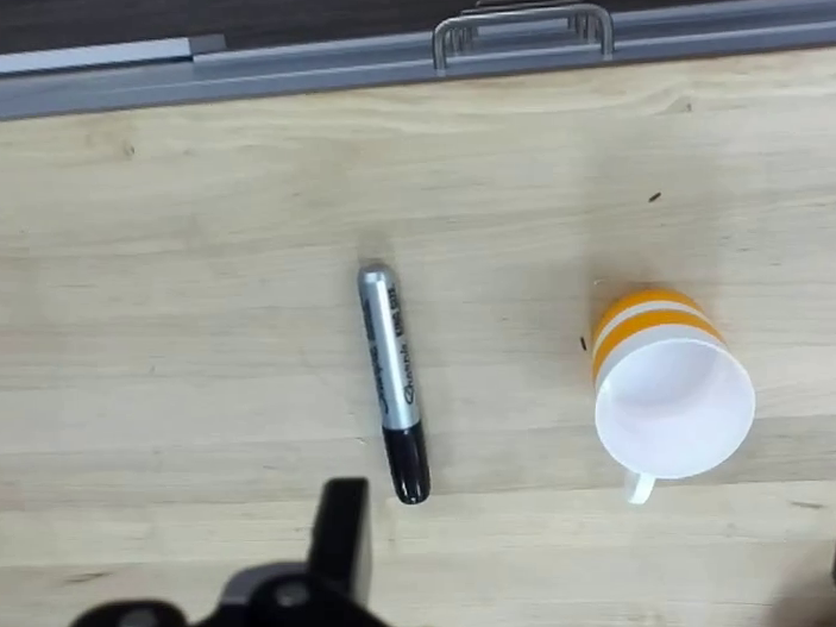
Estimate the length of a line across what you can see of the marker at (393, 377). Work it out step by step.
True span ~ 14.2 cm
Edges: (374, 263), (415, 503)
Span in pixels = sqrt((415 - 374)**2 + (503 - 263)**2) = 243 px
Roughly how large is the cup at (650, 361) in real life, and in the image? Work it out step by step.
True span ~ 9.9 cm
Edges: (620, 300), (704, 470)
Span in pixels = sqrt((704 - 620)**2 + (470 - 300)**2) = 190 px
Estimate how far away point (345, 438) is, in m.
0.52
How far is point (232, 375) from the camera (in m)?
0.51
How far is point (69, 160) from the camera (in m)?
0.46
